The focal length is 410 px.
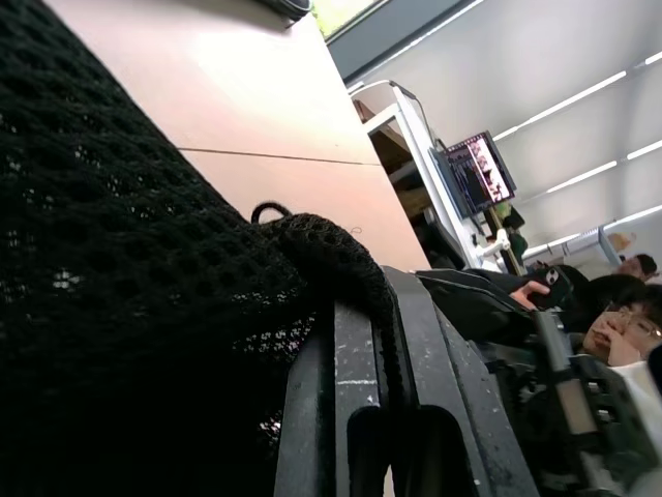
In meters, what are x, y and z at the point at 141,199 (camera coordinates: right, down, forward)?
(-0.028, -0.008, 0.059)

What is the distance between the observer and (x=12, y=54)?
6.3cm

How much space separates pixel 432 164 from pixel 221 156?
4.131 feet

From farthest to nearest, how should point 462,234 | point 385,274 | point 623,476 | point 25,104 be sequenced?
point 462,234 → point 623,476 → point 385,274 → point 25,104

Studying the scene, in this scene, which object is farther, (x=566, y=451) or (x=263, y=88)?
(x=263, y=88)

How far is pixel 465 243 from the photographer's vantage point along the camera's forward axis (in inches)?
53.03

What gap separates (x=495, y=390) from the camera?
0.063m

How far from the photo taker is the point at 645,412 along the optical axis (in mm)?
127

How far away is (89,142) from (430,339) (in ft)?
0.213

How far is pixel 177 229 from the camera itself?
0.064 meters

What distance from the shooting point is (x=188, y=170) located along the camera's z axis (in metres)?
0.078

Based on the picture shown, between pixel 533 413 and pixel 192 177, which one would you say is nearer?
pixel 192 177

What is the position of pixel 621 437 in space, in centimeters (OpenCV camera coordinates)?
(8.9, 5.7, 12.3)

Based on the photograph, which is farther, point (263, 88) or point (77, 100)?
point (263, 88)

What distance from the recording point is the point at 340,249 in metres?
0.074

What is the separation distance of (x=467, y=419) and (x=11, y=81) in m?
0.083

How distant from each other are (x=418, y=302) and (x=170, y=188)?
0.158 ft

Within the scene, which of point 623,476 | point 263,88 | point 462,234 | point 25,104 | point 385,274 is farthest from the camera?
point 462,234

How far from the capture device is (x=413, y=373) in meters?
0.062

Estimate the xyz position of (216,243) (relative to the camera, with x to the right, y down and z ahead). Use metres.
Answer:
(-0.019, -0.001, 0.068)

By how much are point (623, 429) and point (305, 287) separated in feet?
0.383

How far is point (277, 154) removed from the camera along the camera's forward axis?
1.205 ft

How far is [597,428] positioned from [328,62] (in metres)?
0.628
